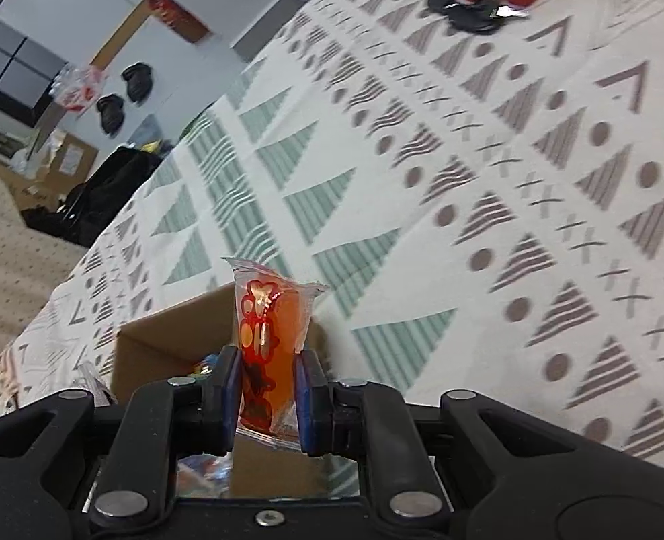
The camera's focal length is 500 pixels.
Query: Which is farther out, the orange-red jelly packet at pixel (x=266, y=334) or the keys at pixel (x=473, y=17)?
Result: The keys
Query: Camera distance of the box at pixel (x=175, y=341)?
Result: Roughly 403 mm
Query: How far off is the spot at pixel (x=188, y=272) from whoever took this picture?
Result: Roughly 536 mm
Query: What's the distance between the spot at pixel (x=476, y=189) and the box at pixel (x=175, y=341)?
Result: Roughly 268 mm
